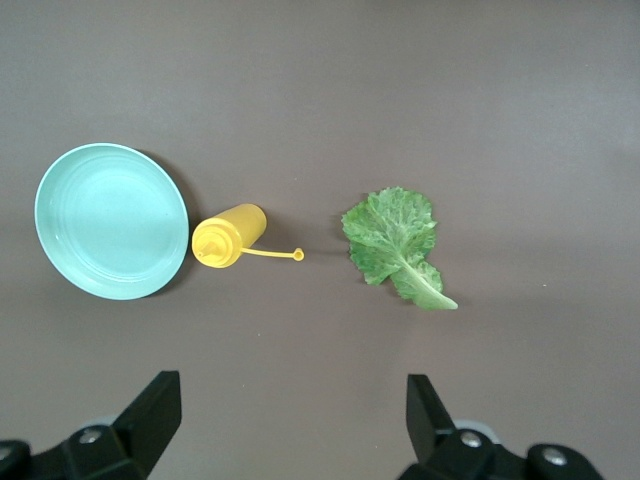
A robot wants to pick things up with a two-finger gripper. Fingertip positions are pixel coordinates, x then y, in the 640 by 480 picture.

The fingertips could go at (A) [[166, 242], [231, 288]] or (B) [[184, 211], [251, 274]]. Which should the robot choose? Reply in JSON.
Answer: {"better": "B", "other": "slips"}

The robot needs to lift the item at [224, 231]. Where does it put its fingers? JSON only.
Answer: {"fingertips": [[199, 275], [239, 204]]}

